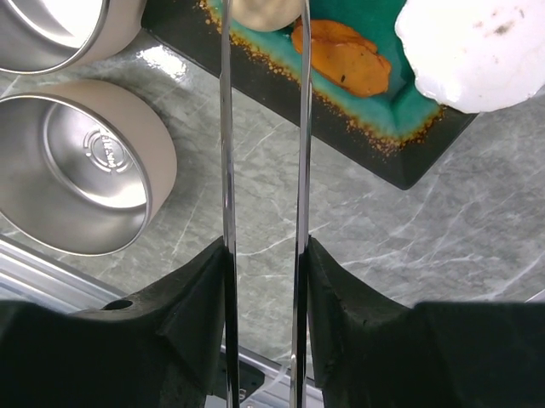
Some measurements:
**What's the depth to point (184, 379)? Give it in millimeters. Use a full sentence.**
The distance from the camera to point (184, 379) is 76 mm.

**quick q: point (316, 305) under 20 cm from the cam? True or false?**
True.

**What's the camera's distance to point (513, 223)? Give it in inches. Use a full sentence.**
The distance from the camera to point (513, 223) is 10.9 in.

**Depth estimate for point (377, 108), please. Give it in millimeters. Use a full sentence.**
Looking through the camera, point (377, 108) is about 225 mm away.

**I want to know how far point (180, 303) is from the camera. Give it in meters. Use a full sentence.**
The camera sees point (180, 303) at a depth of 0.077 m.

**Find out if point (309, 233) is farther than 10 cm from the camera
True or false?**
True.

